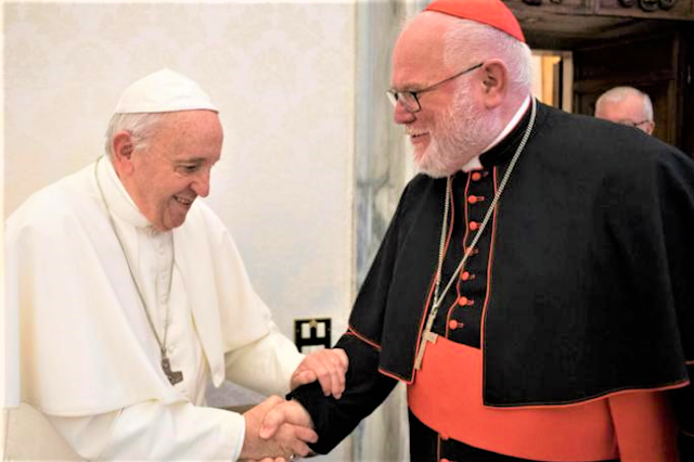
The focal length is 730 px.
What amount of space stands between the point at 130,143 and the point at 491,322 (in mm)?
1245

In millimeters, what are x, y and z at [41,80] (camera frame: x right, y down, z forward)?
(-1144, -563, 2742)

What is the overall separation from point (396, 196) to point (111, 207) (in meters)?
1.27

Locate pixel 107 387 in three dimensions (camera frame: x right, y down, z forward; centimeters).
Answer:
(-72, 47, 220)

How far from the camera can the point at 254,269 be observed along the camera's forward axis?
3141mm

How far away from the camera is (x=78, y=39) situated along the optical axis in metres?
2.78

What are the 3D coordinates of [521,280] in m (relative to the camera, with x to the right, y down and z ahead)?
(0.46, 0.13, 1.93)

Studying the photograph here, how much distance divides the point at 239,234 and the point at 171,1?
3.19ft

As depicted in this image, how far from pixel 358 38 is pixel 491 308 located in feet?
5.28

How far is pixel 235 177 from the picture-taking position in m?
3.06

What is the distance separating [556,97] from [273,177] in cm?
350

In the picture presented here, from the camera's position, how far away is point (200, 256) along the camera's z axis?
261 centimetres

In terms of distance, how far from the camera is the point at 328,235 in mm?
3227

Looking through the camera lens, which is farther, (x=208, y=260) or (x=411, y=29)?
(x=208, y=260)

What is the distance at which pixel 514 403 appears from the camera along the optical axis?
189cm

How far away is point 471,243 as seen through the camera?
2104mm

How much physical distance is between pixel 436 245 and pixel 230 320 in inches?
37.4

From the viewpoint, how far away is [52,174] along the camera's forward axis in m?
2.79

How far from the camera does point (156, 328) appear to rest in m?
2.43

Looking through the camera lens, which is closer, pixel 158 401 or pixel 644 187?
pixel 644 187

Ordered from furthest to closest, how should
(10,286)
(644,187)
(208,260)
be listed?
(208,260), (10,286), (644,187)

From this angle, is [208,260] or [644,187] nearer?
[644,187]

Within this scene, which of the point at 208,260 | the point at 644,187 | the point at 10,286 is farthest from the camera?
the point at 208,260
